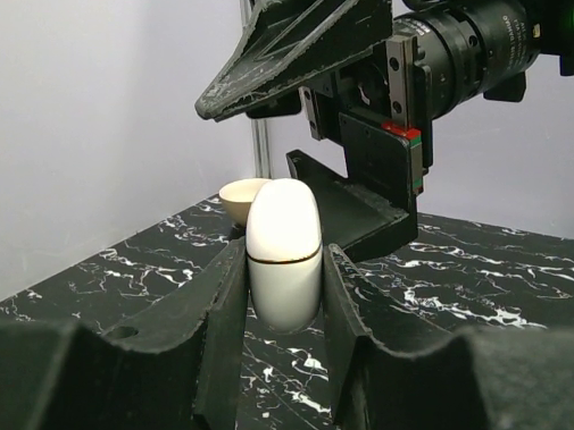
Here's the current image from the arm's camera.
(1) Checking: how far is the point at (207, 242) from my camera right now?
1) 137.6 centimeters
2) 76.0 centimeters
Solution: 2
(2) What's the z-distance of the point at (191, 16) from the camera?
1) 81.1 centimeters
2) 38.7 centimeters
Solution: 1
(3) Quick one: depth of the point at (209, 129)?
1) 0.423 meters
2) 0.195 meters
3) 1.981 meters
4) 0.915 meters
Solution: 4
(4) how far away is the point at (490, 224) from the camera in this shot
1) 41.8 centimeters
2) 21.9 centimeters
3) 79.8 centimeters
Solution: 3
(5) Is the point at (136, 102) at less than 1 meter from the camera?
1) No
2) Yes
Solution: 2
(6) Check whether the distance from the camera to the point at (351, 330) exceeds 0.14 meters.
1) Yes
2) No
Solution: 2
